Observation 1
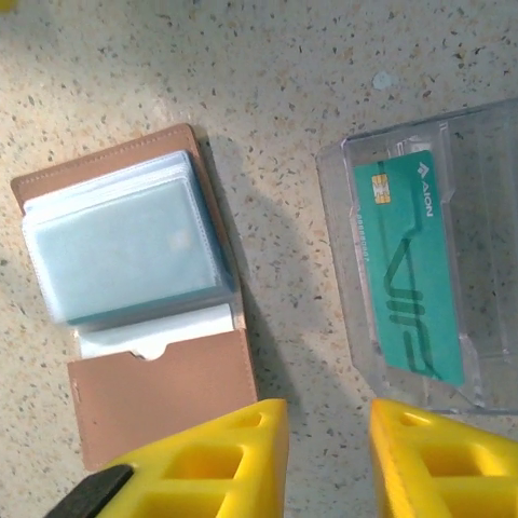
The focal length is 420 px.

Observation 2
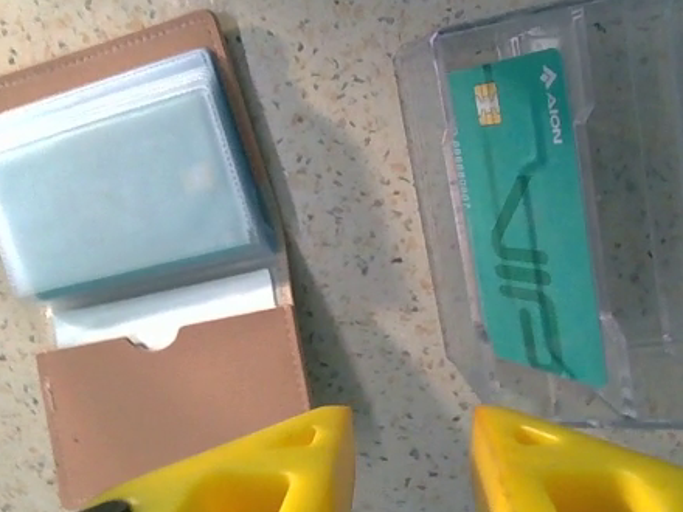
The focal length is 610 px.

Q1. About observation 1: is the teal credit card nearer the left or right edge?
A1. Right

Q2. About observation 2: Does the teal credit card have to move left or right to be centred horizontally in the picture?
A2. Left

